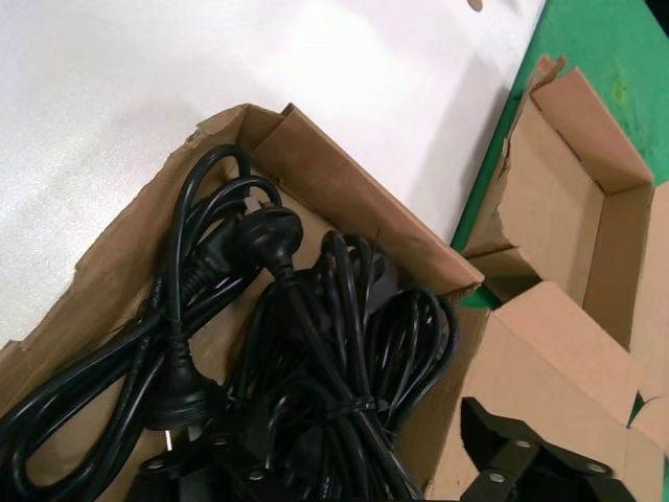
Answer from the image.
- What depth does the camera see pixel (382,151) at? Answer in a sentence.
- Pixel (382,151) is at a depth of 0.33 meters.
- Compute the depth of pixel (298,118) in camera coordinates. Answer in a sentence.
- Seen from the camera, pixel (298,118) lies at a depth of 0.22 meters.
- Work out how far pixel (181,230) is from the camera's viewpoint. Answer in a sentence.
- The distance between the lens and pixel (181,230) is 0.20 meters.
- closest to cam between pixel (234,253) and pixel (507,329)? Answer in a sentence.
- Of the two, pixel (234,253) and pixel (507,329), the one nearest the camera is pixel (234,253).
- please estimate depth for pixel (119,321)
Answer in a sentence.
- The range from the camera to pixel (119,321) is 0.21 meters.
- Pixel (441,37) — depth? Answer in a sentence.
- The z-distance from the camera to pixel (441,37) is 0.41 meters.
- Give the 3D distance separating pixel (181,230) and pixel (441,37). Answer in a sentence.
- A straight line from pixel (181,230) to pixel (441,37) would be 0.34 meters long.
